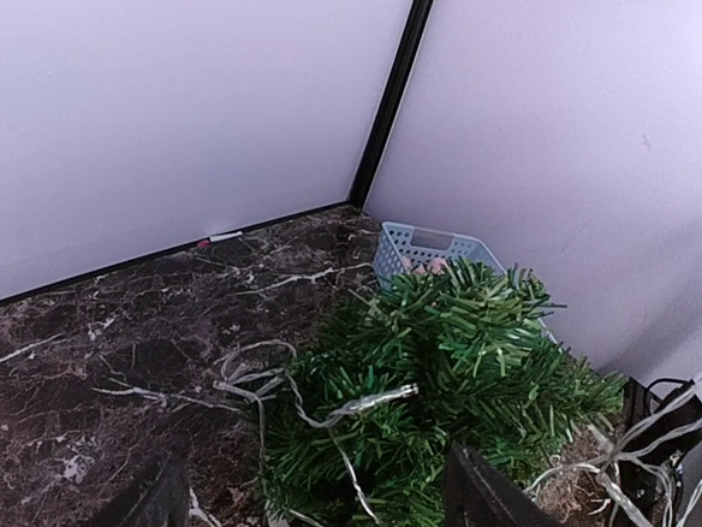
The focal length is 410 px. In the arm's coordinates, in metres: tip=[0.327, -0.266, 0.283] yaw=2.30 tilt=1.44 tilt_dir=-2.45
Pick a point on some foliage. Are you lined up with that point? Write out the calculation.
Foliage: pixel (457, 332)
Spot straight below the gripper: below the image
Error right in the image ≈ 0.058 m
Error up in the image ≈ 0.065 m
Image right, in the arm's axes = (cos(yaw), sin(yaw)) = (cos(2.30), sin(2.30)) = (-0.666, 0.746)
Image up, in the arm's axes = (-sin(yaw), cos(yaw)) = (-0.746, -0.666)
Move = error right · image right + error up · image up = 0.058 · (-0.666, 0.746) + 0.065 · (-0.746, -0.666) = (-0.087, 0.000) m
Target = tip + move = (0.327, -0.266) + (-0.087, 0.000) = (0.240, -0.266) m
Distance to move = √((-0.087)² + 0.000²) = 0.087 m
Lined up (within 0.02 m)? 0.087 ≥ 0.02, so no
